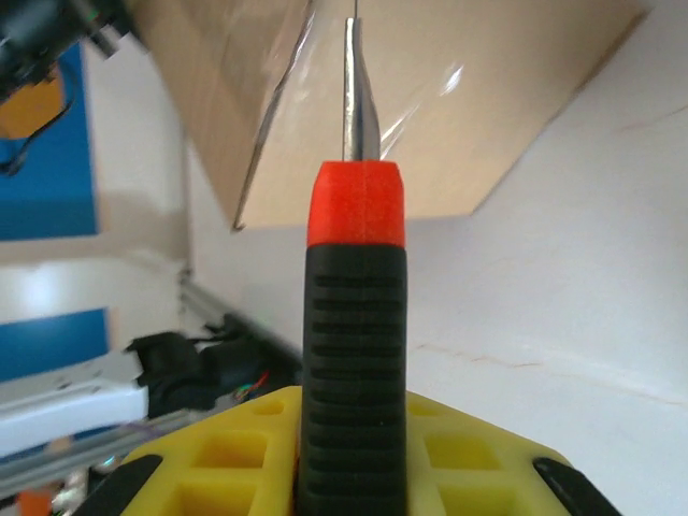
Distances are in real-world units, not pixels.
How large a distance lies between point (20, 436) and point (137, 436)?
0.40 metres

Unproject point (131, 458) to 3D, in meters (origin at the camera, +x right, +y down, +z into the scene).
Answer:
(-0.032, 0.030, 0.063)

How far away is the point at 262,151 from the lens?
0.15 m

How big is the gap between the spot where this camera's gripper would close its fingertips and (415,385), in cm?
25.0

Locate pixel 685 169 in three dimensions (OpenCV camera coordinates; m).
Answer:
(0.151, -0.039, 0.183)

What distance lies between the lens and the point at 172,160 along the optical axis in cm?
73.6

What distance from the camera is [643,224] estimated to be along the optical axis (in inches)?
7.78

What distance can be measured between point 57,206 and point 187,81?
22.66 inches

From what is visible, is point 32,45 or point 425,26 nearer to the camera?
point 425,26

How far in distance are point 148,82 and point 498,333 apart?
68.1 cm

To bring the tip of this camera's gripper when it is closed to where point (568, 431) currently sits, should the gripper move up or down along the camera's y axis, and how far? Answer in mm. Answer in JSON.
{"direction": "down", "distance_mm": 64}

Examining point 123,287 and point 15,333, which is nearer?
point 15,333

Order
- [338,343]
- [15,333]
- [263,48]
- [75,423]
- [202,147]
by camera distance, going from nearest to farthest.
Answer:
[338,343] → [263,48] → [202,147] → [75,423] → [15,333]

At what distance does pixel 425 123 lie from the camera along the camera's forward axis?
0.18 metres

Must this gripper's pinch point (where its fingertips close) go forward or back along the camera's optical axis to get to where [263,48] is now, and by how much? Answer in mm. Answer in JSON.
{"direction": "forward", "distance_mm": 36}

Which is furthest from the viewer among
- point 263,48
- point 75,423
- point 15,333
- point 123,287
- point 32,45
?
point 123,287

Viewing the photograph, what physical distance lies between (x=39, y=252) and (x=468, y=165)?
2.195 ft

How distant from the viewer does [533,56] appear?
0.18m

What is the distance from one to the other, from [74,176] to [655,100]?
72.0 centimetres

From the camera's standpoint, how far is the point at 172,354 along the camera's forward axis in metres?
0.45

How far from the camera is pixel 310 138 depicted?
5.95 inches

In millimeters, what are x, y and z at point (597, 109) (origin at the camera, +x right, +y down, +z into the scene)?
(127, -74, 208)

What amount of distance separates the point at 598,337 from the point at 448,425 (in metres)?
0.19

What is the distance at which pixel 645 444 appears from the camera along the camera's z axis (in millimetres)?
206

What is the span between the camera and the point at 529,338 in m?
0.25

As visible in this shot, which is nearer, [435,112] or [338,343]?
[338,343]

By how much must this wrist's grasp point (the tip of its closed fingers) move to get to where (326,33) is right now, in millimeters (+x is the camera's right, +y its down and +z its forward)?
(-6, -99, 29)
